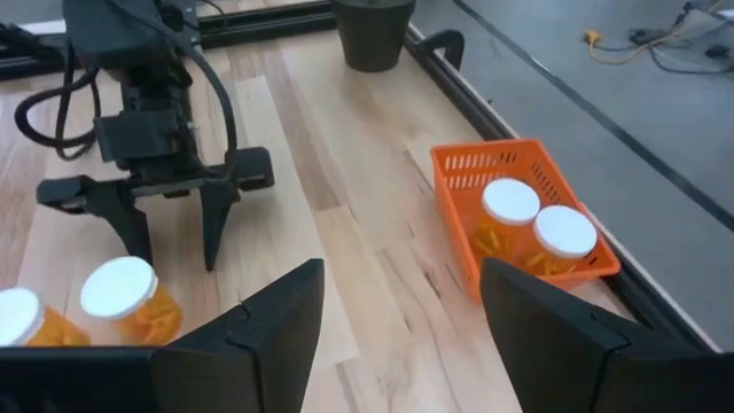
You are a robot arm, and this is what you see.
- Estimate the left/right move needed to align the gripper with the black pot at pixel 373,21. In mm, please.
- left 5 mm
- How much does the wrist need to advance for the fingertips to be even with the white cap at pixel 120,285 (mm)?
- 120 mm
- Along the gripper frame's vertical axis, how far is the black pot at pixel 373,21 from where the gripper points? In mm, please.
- up 113 mm
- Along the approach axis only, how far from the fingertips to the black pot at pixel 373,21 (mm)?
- 429 mm
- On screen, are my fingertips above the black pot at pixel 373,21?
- no
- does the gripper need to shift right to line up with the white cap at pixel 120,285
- no
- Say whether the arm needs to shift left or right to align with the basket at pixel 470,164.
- right
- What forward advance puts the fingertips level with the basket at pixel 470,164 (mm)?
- 271 mm
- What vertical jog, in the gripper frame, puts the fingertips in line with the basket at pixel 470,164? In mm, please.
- down 34 mm
